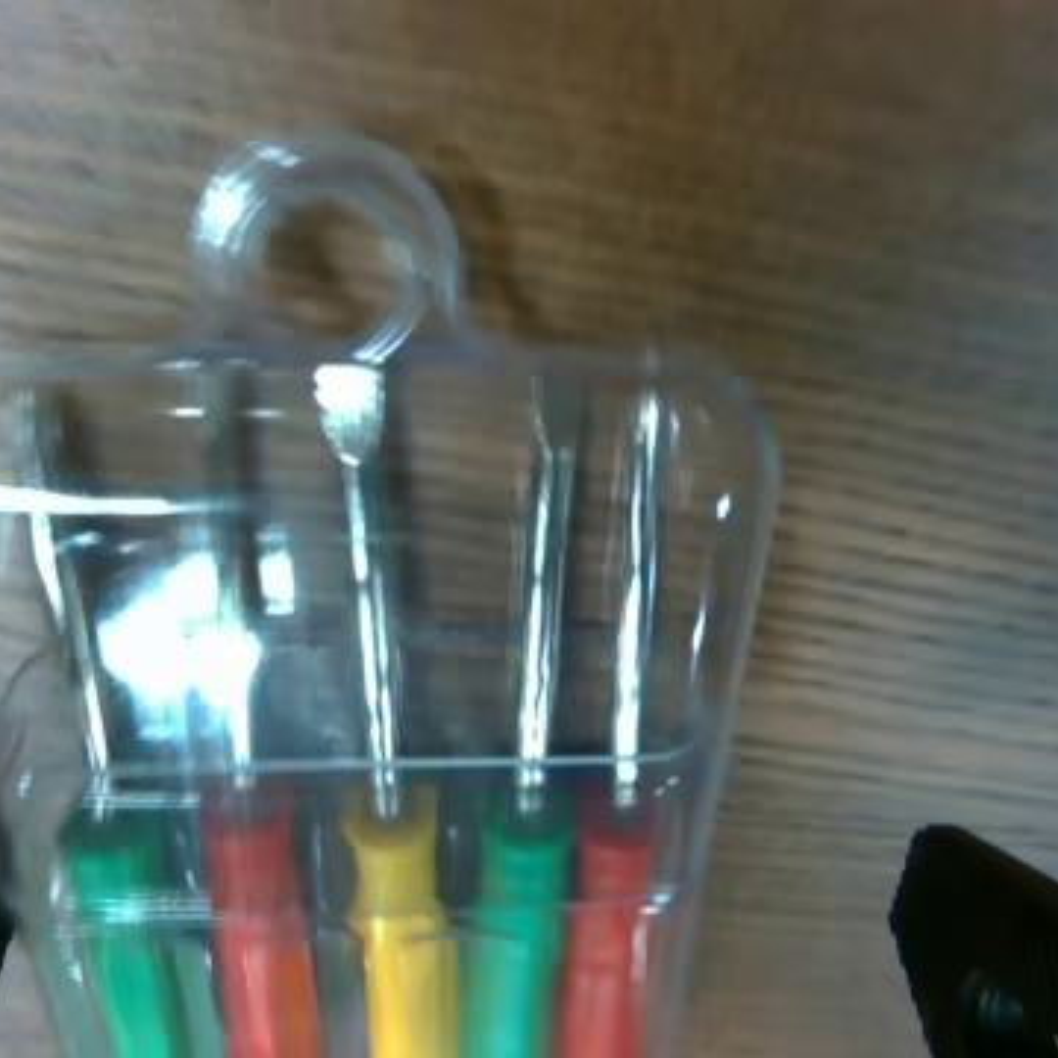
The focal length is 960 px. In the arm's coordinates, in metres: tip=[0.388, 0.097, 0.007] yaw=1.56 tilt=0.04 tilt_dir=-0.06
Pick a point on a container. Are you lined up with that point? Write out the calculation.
Container: pixel (336, 577)
Where the gripper would land: (451, 753)
Gap right in the image ≈ -0.012 m
Gap up in the image ≈ 0.024 m
Image right, in the arm's axes = (cos(yaw), sin(yaw)) = (cos(1.56), sin(1.56)) = (0.011, 1.000)
Image up, in the arm's axes = (-sin(yaw), cos(yaw)) = (-1.000, 0.011)
Move = gap right * image right + gap up * image up = -0.012 * (0.011, 1.000) + 0.024 * (-1.000, 0.011) = (-0.024, -0.012) m
Target = tip + move = (0.388, 0.097) + (-0.024, -0.012) = (0.364, 0.085) m
Distance to move = sqrt((-0.024)^2 + (-0.012)^2) = 0.027 m
Lined up (within 0.02 m)? 0.027 >= 0.02, so no
